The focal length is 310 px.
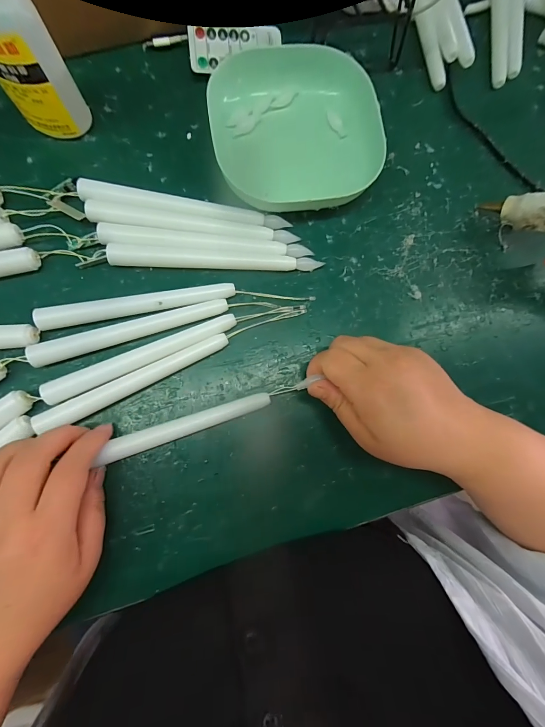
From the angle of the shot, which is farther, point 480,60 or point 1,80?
point 480,60

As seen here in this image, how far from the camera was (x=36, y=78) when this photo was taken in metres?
0.223

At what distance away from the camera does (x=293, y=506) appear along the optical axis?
24.7 centimetres

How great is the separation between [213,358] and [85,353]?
0.100 m

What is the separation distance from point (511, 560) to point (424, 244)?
266mm

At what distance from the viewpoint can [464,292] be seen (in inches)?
11.17

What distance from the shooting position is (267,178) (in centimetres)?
28.0

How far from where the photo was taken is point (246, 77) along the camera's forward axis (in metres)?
0.271

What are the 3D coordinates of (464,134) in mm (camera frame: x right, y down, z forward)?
(191, -228, 306)

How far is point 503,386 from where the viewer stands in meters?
0.276

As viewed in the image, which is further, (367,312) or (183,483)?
(367,312)

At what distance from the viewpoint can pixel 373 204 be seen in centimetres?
28.8

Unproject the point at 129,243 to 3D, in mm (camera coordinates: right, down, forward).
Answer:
(-116, -97, 250)

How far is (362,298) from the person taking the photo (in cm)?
27.4

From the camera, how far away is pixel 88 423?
240 mm

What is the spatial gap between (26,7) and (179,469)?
0.327 m

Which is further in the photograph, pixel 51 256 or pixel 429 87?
pixel 429 87

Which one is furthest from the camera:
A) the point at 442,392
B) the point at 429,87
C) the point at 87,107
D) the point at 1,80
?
the point at 429,87

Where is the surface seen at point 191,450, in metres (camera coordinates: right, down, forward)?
(-0.065, 0.069, 0.246)

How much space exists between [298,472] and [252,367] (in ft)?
0.309

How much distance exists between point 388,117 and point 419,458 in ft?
1.057

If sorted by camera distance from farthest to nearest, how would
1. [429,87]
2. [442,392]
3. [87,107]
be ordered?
[429,87] → [87,107] → [442,392]

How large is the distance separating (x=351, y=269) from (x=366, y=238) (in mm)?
35
